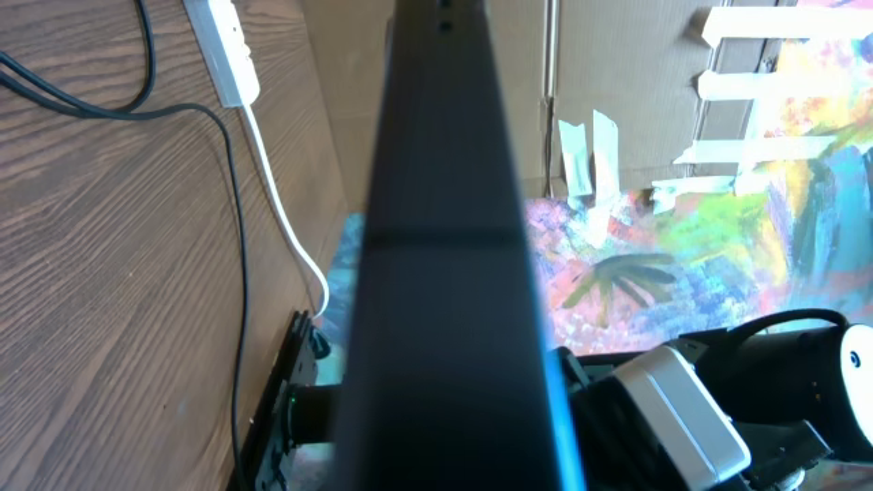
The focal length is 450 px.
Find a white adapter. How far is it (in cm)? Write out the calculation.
Position in the image: (228, 42)
Endpoints: (204, 57), (244, 42)
Size in pixels = sqrt((244 - 204)**2 + (57 - 42)**2) = 43 px
Physical size ~ 4.3 cm
Depth = focal length * physical size / size in pixels = 450 * 4.3 / 43 = 45.0 cm
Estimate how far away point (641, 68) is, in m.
0.837
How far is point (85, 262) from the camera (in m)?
0.274
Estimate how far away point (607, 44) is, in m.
0.814
